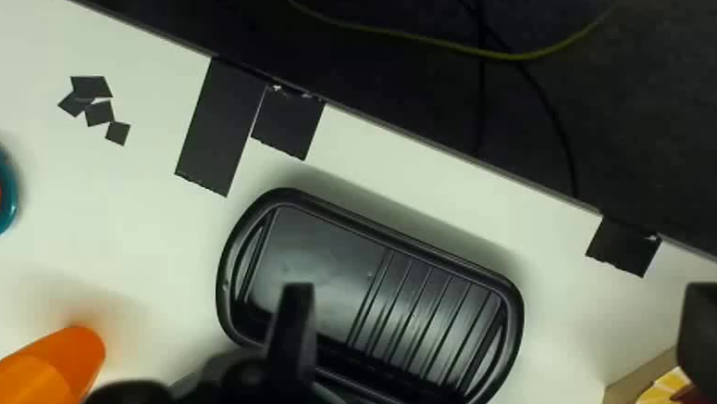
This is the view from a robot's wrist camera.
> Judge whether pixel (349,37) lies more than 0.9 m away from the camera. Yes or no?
yes
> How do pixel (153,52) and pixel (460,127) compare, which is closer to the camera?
pixel (153,52)
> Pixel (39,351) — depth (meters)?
0.59 m
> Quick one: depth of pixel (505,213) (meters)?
0.55 m
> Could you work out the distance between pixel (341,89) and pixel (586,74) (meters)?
0.46 m
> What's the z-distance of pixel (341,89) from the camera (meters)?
1.34 m
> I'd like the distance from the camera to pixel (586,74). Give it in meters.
1.26 m
